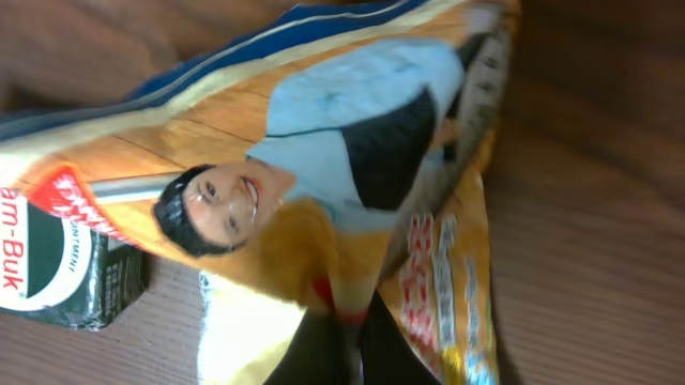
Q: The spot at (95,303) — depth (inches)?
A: About 4.6 inches from the camera.
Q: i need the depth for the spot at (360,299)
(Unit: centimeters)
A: Close to 8.0 centimeters.
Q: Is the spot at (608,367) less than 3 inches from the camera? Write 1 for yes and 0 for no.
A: 0
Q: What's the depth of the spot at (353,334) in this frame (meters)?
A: About 0.068 meters.
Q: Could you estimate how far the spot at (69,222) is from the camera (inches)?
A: It's about 4.3 inches away.
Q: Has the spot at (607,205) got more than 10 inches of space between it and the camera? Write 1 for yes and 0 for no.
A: 0
